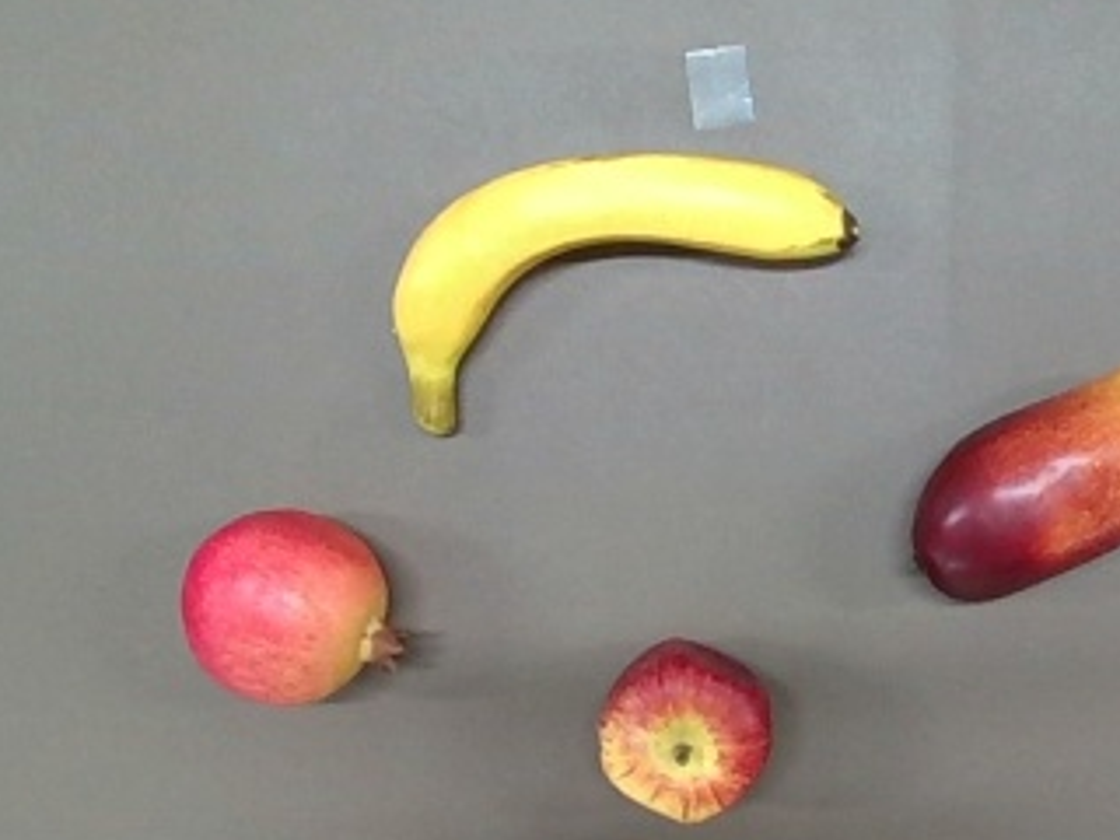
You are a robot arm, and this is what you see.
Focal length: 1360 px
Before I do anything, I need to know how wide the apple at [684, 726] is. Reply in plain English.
About 0.066 meters across.
